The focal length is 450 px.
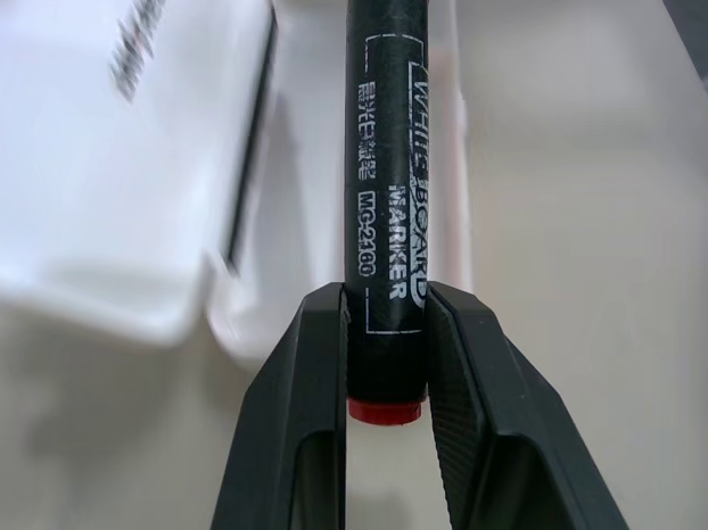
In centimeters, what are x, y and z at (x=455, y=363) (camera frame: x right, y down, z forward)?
(1.6, 1.5, 7.0)

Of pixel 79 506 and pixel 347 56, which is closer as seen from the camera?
pixel 347 56

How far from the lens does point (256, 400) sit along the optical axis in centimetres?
6.4

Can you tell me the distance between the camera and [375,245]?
0.090m

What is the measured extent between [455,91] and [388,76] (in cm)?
11.5

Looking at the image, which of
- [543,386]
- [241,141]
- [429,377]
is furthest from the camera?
[241,141]

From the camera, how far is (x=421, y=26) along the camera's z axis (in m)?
0.100

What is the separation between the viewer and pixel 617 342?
15.3 cm

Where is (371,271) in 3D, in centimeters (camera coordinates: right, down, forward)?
(0.4, 0.1, 9.0)

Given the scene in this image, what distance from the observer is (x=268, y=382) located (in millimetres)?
66

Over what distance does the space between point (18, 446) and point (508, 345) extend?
0.184 metres

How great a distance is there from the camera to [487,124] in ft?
0.627

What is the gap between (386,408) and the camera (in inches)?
3.49

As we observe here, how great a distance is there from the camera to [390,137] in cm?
9.4

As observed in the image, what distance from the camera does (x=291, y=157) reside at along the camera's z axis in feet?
0.588

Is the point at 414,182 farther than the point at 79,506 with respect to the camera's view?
No

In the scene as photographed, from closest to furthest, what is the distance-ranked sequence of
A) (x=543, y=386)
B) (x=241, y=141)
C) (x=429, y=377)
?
1. (x=543, y=386)
2. (x=429, y=377)
3. (x=241, y=141)

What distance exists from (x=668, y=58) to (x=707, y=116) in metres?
0.035

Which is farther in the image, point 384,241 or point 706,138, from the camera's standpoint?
point 706,138

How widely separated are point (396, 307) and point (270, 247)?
8.6 centimetres

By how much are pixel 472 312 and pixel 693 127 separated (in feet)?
0.568

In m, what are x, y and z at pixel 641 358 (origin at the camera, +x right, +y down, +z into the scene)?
(0.097, 0.032, 0.150)

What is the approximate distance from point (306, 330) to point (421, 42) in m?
0.070
